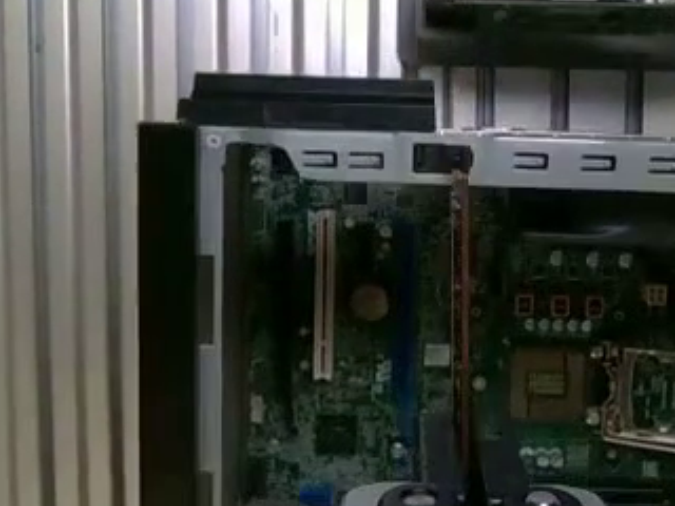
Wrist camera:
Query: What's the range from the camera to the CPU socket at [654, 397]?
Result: 43.1 cm
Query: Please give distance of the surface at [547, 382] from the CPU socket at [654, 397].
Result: 5.8 cm
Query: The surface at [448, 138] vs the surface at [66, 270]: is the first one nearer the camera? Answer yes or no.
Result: yes
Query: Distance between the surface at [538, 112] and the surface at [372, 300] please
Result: 13.2 cm
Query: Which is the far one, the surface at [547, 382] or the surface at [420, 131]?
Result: the surface at [547, 382]
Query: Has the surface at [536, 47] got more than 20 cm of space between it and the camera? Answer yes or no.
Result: yes
